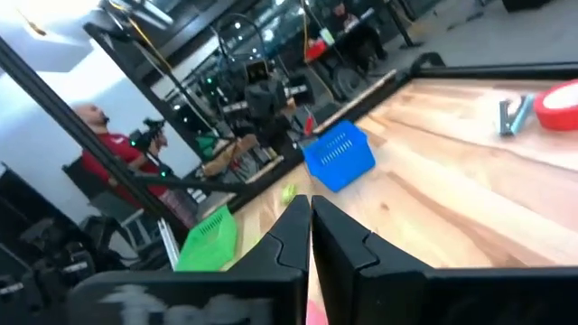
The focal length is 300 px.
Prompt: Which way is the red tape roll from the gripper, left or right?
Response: right

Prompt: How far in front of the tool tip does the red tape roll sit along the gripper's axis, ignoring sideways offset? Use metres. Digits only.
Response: 0.232

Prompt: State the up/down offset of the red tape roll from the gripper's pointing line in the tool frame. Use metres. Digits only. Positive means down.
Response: -0.006

